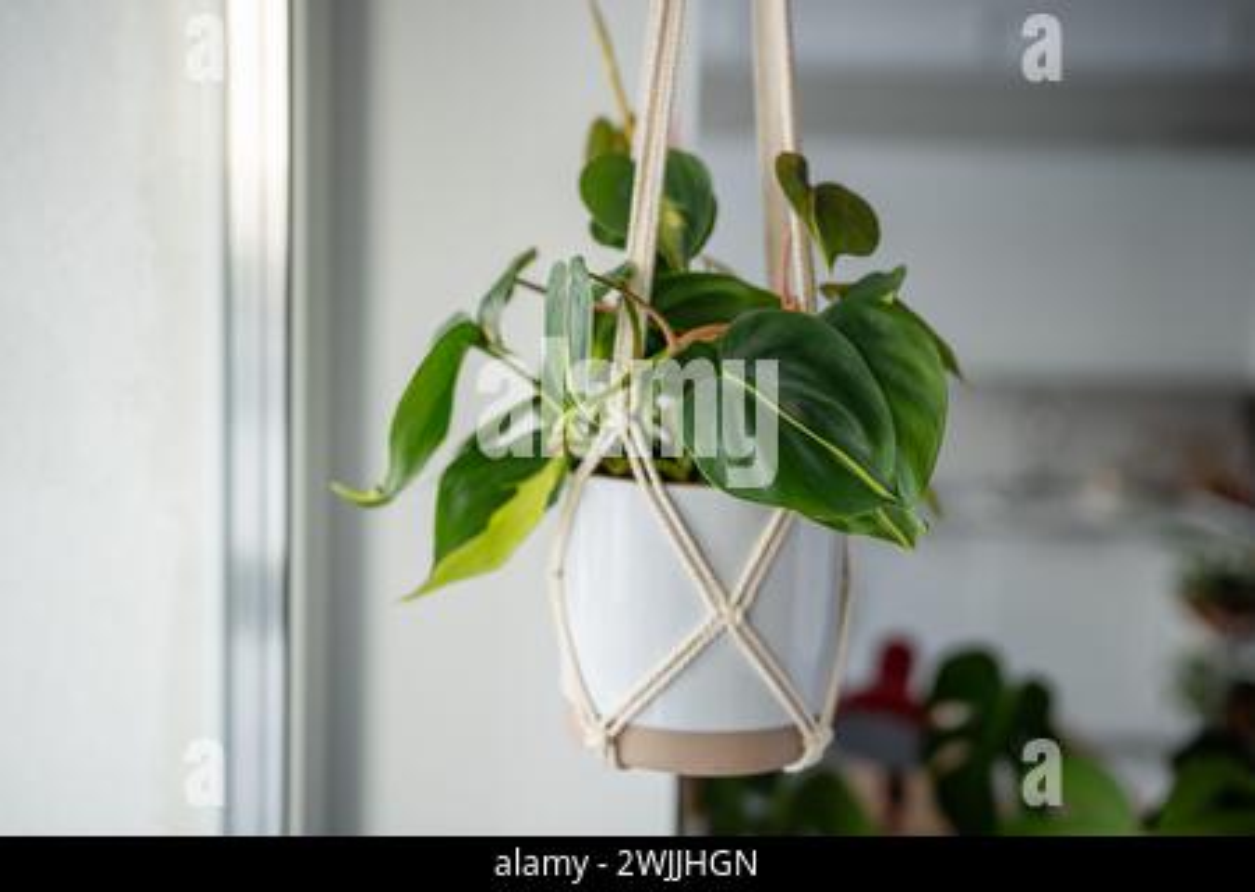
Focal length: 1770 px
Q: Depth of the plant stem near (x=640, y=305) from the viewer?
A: 783 millimeters
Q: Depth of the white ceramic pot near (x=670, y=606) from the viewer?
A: 801 millimeters
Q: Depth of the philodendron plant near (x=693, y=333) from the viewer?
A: 788 millimeters
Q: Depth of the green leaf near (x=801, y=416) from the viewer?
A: 737 millimeters
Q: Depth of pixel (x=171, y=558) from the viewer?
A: 932 millimeters
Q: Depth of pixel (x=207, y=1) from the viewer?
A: 906 millimeters
